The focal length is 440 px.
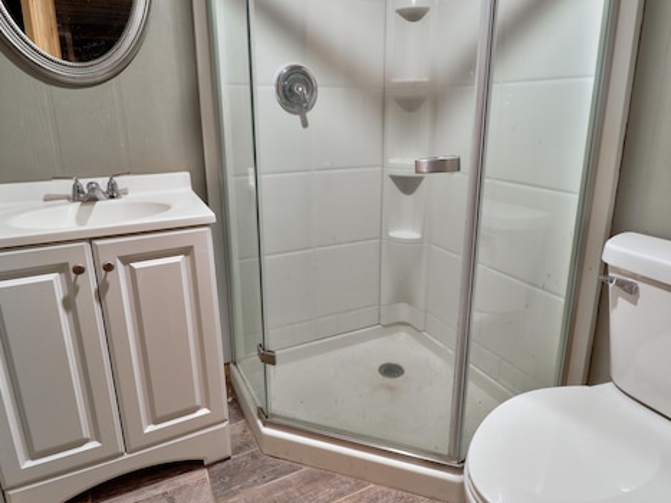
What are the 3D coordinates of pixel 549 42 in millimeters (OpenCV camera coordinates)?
(629, -617, 1291)

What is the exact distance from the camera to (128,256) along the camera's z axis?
46.9 inches

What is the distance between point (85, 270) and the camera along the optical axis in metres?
1.15

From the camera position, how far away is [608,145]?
4.10 ft

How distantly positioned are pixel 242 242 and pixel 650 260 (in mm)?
1261

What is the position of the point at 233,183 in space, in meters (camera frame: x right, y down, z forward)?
(-0.38, -0.26, 1.64)

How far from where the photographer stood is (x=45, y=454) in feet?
4.13

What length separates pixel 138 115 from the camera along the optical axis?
1537 millimetres

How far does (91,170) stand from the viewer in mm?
1514

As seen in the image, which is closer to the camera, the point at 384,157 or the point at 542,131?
the point at 542,131

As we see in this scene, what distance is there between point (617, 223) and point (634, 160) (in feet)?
0.60

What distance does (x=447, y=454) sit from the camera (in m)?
1.36

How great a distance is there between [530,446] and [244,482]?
0.89m

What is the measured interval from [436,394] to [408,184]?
838 millimetres

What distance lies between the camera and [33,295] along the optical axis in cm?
112

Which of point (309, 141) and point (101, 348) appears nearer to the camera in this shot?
point (101, 348)

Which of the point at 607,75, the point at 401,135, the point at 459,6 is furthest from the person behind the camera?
the point at 401,135

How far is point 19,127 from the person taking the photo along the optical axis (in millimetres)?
1395

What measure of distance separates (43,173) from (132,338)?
67cm

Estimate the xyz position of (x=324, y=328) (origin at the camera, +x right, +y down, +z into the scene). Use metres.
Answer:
(-0.05, 0.34, 2.00)

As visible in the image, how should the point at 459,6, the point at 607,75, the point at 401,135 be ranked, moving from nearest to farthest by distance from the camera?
the point at 607,75 → the point at 459,6 → the point at 401,135

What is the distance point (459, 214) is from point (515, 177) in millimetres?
206

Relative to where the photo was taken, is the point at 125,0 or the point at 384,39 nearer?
the point at 125,0
